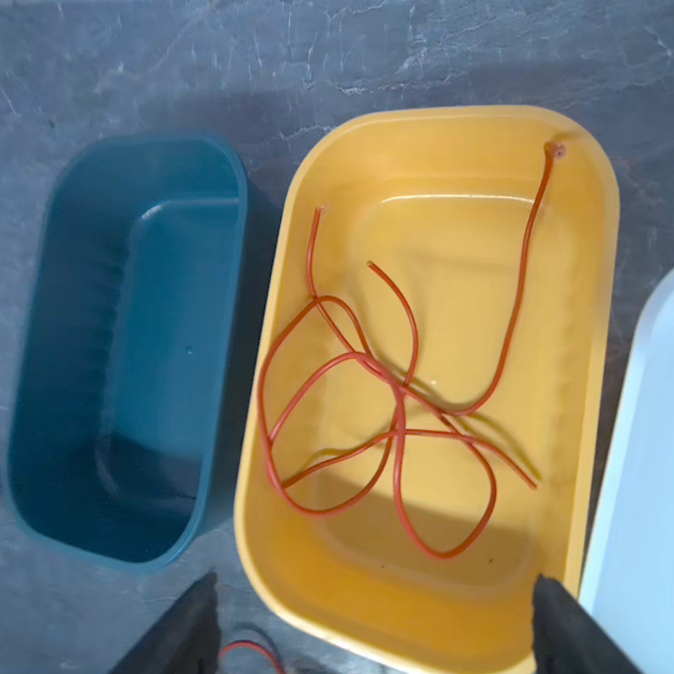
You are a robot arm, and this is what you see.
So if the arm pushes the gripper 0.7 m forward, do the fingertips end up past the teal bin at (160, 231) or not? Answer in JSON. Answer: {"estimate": true}
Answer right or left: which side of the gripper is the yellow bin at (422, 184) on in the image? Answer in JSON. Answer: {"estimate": "right"}
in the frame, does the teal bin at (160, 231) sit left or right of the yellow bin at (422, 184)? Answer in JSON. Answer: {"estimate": "left"}
